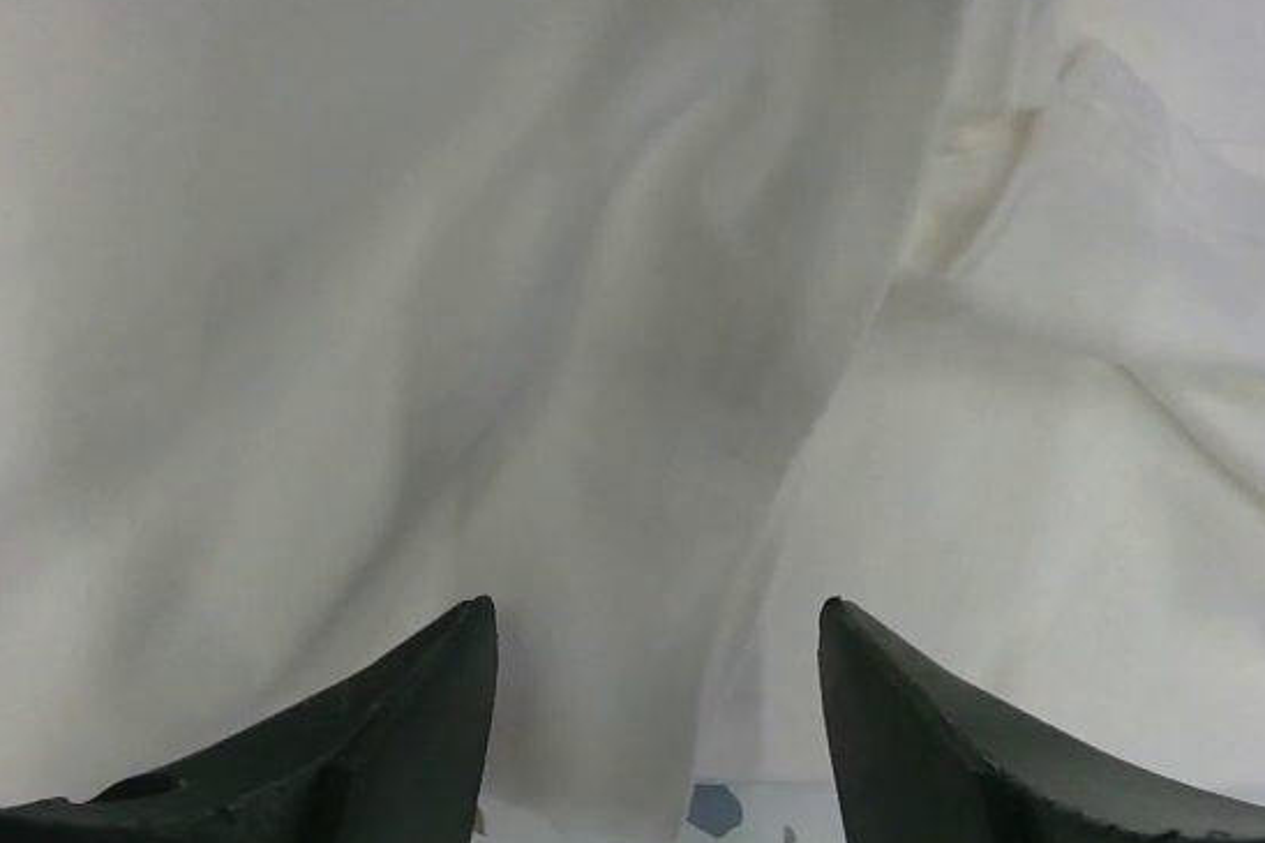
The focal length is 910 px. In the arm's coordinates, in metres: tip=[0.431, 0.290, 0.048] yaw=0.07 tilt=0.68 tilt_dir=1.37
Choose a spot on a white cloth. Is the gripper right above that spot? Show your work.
White cloth: at (358, 287)
Where the gripper would land: (618, 566)
Gap right in the image ≈ -0.046 m
Gap up in the image ≈ 0.054 m
Image right, in the arm's axes = (cos(yaw), sin(yaw)) = (cos(0.07), sin(0.07)) = (0.998, 0.070)
Image up, in the arm's axes = (-sin(yaw), cos(yaw)) = (-0.070, 0.998)
Move = gap right * image right + gap up * image up = -0.046 * (0.998, 0.070) + 0.054 * (-0.070, 0.998) = (-0.050, 0.051) m
Target = tip + move = (0.431, 0.290) + (-0.050, 0.051) = (0.381, 0.341) m
Length of the move = sqrt((-0.050)^2 + 0.051^2) = 0.071 m
Lined up (within 0.02 m)? 0.071 >= 0.02, so no
